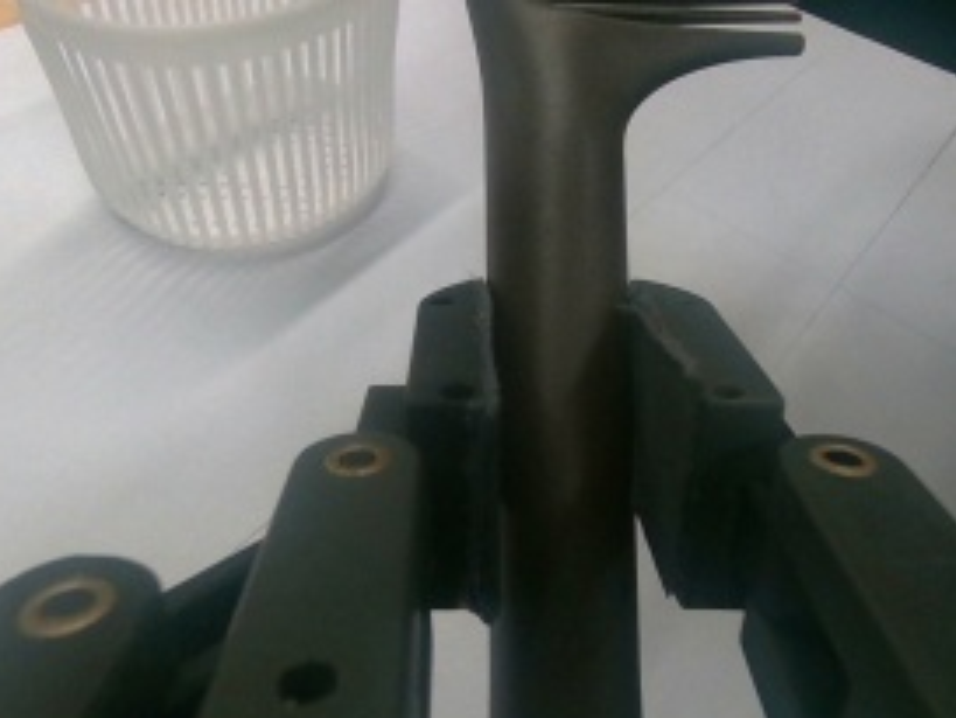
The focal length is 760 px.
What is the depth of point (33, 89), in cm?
34.6
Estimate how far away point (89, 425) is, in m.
0.24
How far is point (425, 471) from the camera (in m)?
0.08
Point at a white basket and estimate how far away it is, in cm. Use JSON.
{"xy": [225, 96], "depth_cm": 23.9}
